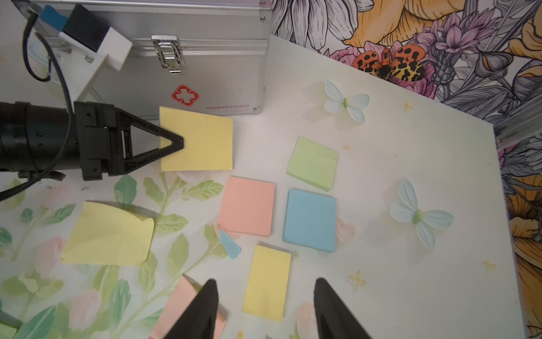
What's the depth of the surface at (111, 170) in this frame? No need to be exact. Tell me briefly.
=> 199 mm from the camera.
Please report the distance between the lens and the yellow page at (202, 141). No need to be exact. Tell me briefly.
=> Depth: 282 mm.
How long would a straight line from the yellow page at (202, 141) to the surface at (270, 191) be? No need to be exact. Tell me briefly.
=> About 127 mm, straight-line.
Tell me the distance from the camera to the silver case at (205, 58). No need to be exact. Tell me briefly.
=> Approximately 242 mm.
